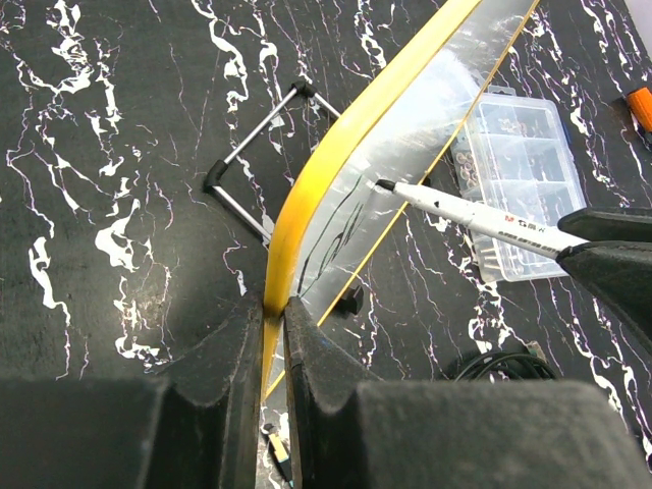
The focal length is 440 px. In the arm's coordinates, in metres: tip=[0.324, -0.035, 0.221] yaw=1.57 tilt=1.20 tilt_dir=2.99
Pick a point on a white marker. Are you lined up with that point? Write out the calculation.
White marker: at (543, 239)
Going straight down, the gripper lands at: (177, 345)
Error right in the picture ≈ 0.085 m
Error up in the picture ≈ 0.021 m
Picture right, in the arm's axes = (cos(yaw), sin(yaw)) = (cos(1.57), sin(1.57)) = (0.001, 1.000)
Picture up, in the arm's axes = (-sin(yaw), cos(yaw)) = (-1.000, 0.001)
Move = error right * picture right + error up * picture up = 0.085 * (0.001, 1.000) + 0.021 * (-1.000, 0.001) = (-0.021, 0.085) m
New position = tip + move = (0.324, -0.035) + (-0.021, 0.085) = (0.303, 0.050) m
Distance to move = sqrt((-0.021)^2 + 0.085^2) = 0.088 m
Lined up (within 0.02 m)? 0.088 >= 0.02, so no
